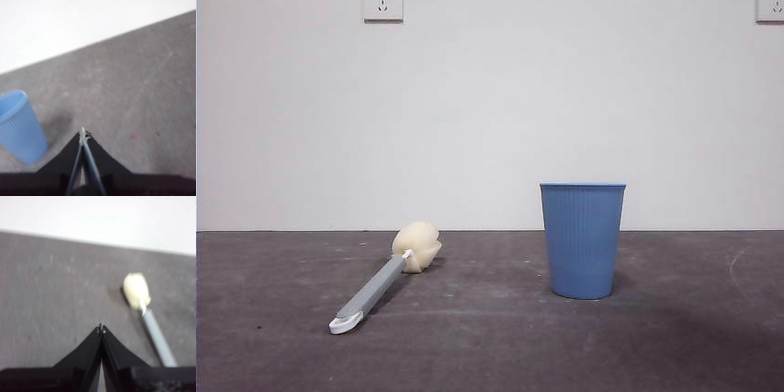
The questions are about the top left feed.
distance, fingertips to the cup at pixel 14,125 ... 17.9 cm
